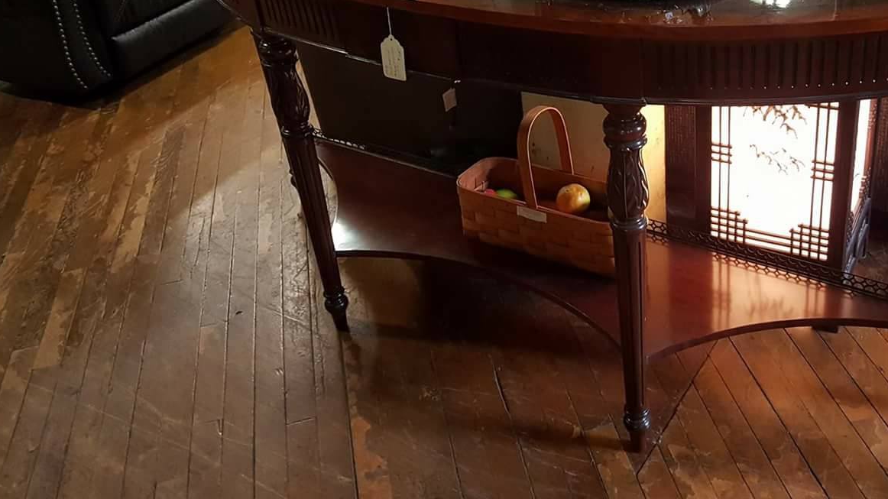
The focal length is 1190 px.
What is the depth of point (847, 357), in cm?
237.2
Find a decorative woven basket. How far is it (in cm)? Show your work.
Location: (536, 205)
Endpoints: (477, 163), (615, 260)
Apparent size = √((615 - 477)² + (260 - 163)²) = 169 px
True size ≈ 32.9 cm
Distance from the camera = focal length · true size / apparent size = 1190 · 32.9 / 169 = 231.7 cm
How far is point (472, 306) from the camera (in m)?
2.580
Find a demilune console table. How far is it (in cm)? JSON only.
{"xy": [623, 73], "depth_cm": 176.5}
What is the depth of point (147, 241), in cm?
289.0
